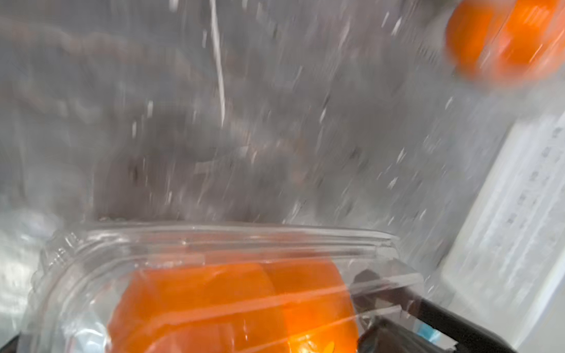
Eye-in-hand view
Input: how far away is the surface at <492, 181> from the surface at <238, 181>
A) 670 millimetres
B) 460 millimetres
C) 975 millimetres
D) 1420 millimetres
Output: B)
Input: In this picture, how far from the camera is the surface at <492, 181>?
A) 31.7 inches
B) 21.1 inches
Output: B)
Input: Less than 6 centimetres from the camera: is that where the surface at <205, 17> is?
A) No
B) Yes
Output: A)
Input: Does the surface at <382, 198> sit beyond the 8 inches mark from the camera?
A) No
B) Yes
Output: B)
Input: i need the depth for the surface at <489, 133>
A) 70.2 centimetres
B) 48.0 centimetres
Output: B)
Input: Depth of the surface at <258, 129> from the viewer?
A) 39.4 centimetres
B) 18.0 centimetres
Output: B)
